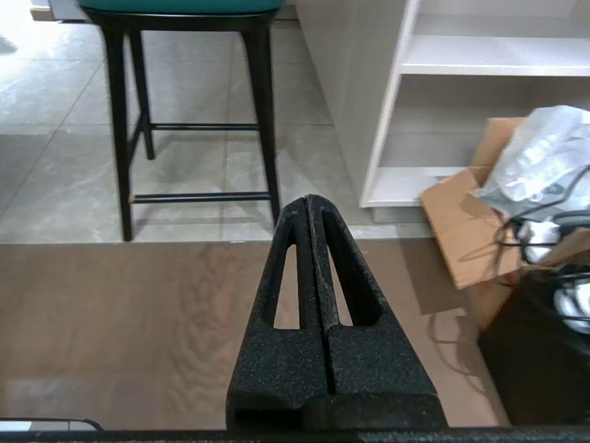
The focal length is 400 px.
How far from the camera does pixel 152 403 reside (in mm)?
729

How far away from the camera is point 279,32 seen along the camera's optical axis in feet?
7.140

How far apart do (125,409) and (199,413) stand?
0.456 feet

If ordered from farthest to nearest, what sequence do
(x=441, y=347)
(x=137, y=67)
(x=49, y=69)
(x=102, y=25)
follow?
(x=49, y=69), (x=137, y=67), (x=441, y=347), (x=102, y=25)

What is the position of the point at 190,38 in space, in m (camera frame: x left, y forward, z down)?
(0.557, 2.084, -0.974)

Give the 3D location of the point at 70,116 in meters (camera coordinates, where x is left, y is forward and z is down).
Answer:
(0.842, 1.445, -0.394)

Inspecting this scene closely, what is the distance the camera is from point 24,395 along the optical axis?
2.363 ft

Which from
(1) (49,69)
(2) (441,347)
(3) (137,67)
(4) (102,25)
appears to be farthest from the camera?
(1) (49,69)

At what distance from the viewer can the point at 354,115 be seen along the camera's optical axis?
41.69 inches

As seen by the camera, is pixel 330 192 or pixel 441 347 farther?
pixel 330 192

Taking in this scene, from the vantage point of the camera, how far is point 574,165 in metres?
0.759

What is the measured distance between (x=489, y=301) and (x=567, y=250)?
9.33 inches

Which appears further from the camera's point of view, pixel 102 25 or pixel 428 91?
pixel 428 91

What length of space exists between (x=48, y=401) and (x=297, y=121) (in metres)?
1.174

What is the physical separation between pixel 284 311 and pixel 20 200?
2.744ft

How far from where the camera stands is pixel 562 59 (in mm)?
844

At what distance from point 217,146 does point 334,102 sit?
422 millimetres

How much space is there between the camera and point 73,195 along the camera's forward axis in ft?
3.712

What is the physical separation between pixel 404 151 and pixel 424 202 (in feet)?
0.861

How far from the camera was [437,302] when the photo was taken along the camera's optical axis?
0.949 meters

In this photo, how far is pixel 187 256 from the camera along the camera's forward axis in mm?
992

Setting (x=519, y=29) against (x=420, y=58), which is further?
(x=519, y=29)

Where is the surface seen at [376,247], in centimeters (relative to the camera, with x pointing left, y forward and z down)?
(-21.3, 106.6, 6.7)
